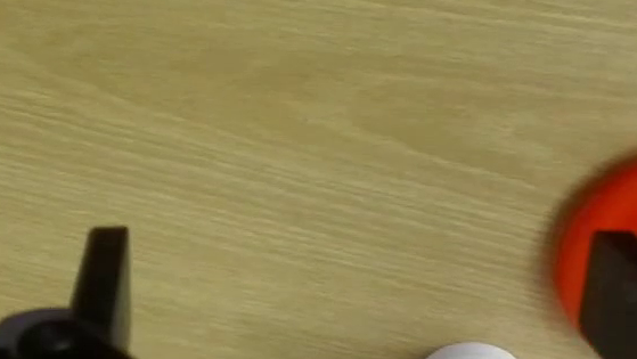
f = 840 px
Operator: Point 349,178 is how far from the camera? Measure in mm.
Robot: 446 mm
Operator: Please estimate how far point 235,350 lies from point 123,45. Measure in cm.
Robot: 19.5 cm
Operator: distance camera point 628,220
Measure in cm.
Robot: 45.0 cm
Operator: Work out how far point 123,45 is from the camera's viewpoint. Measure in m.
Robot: 0.414 m
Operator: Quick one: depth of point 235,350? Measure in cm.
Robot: 49.7 cm
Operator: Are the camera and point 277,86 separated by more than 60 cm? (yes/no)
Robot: no
